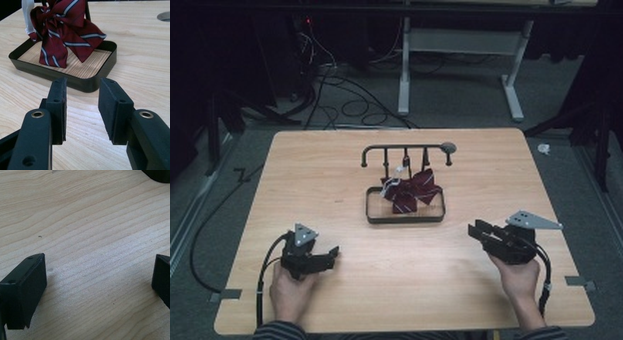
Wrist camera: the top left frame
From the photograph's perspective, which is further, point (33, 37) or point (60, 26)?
point (33, 37)

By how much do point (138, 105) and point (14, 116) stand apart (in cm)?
17.8

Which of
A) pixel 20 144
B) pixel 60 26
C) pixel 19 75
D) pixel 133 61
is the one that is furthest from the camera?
pixel 19 75

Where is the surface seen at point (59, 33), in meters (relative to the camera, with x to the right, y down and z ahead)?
(-0.041, -0.084, 0.249)

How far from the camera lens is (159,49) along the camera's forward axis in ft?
0.906

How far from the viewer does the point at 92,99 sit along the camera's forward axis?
224 millimetres

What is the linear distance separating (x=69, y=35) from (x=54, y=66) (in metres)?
0.066

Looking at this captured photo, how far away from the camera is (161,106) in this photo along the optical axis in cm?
19.9

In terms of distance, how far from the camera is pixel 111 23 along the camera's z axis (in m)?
0.372

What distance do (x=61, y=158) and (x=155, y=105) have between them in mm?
131

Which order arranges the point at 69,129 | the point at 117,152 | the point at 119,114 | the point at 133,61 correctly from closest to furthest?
the point at 119,114, the point at 117,152, the point at 69,129, the point at 133,61

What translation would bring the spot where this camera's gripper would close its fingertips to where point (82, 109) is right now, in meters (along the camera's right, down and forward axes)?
(-0.002, 0.027, 0.102)

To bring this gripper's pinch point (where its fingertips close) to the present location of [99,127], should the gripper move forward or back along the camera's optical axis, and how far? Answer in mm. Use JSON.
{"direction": "forward", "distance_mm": 79}

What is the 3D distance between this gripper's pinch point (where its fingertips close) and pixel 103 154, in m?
0.092

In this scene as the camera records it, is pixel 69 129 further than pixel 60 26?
No

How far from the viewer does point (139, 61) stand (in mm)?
263

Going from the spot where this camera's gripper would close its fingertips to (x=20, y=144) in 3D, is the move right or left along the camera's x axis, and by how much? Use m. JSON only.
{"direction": "left", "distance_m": 0.020}

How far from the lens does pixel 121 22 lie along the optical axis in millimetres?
368

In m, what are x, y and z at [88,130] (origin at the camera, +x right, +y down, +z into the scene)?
(0.004, 0.056, 0.191)

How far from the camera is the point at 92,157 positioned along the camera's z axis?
0.169 metres

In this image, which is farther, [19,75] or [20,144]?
[19,75]

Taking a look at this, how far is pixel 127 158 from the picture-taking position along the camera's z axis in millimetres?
164

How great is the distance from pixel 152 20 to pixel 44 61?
0.820ft

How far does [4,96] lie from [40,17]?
14.9cm

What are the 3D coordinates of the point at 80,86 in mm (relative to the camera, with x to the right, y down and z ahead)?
(-7, 3, 228)

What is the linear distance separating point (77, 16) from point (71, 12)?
11 mm

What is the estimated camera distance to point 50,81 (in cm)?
26.6
